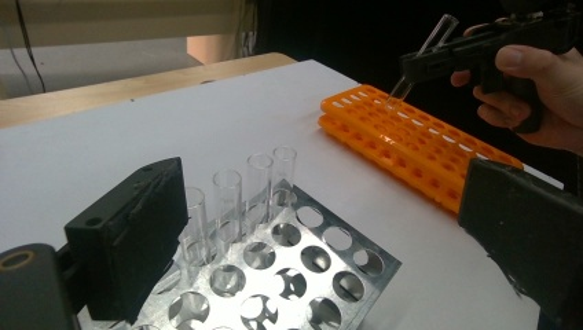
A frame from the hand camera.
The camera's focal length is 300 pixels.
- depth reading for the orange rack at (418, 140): 372 mm
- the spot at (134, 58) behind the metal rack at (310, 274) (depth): 1812 mm
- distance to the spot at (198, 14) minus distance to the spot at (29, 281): 1553 mm
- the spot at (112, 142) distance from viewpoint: 332 mm
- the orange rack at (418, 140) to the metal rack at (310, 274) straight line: 268 mm
